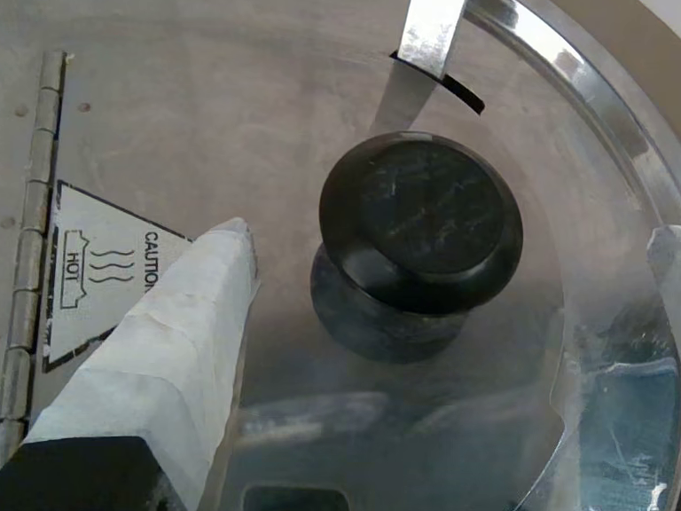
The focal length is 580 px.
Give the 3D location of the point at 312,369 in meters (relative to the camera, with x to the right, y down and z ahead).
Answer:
(-0.007, 0.030, 0.152)

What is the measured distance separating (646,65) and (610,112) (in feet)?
0.071

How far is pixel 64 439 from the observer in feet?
0.274

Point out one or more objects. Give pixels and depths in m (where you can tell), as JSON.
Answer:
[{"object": "black knob", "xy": [422, 217]}, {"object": "lid", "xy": [191, 110], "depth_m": 0.180}, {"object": "thin ladle handle", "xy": [434, 10]}, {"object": "hinge strip", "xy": [27, 217], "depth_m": 0.159}, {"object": "triangular caution label", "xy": [101, 280], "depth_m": 0.155}]

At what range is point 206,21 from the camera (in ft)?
0.621

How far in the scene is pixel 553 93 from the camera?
0.190 meters

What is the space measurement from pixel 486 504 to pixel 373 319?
0.183ft

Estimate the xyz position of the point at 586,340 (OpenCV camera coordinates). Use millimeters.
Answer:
(71, 24, 159)

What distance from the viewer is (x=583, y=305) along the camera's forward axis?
0.538 ft

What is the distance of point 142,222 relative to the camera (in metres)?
0.164

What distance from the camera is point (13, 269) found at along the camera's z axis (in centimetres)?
15.4

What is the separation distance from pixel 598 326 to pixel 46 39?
0.595 ft

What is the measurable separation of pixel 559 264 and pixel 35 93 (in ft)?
0.523

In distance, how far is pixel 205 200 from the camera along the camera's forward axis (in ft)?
0.555

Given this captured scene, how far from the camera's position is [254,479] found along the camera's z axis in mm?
137
